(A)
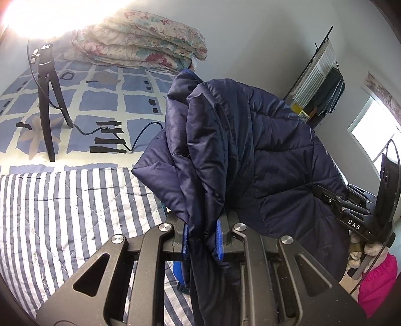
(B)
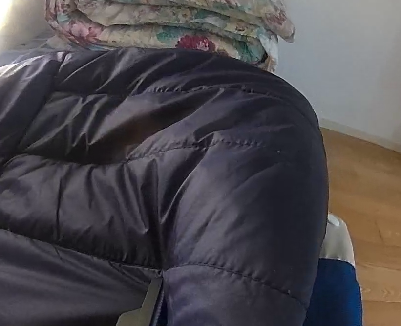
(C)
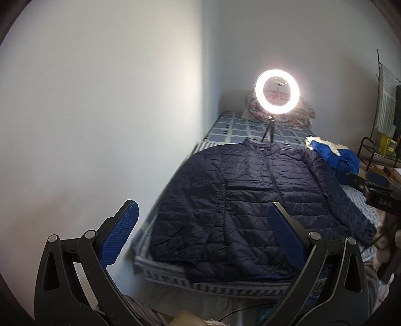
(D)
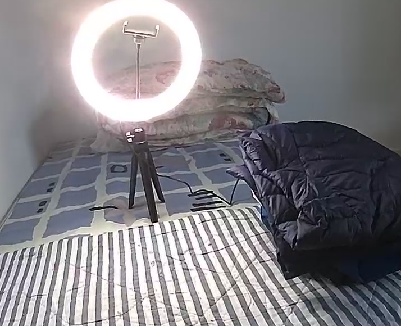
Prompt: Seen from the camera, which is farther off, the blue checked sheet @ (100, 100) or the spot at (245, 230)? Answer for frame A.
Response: the blue checked sheet @ (100, 100)

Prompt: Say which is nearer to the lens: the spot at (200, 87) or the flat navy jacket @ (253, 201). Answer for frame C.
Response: the flat navy jacket @ (253, 201)

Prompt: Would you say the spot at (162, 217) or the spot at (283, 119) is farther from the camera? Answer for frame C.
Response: the spot at (283, 119)

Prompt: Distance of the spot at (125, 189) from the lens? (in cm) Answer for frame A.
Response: 23.0 cm

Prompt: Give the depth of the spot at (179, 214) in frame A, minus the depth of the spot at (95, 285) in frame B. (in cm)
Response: -4.7 cm

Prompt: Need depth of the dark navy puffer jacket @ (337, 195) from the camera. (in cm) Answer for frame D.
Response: 45.1 cm

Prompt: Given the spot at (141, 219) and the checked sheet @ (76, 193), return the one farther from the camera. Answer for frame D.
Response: the checked sheet @ (76, 193)

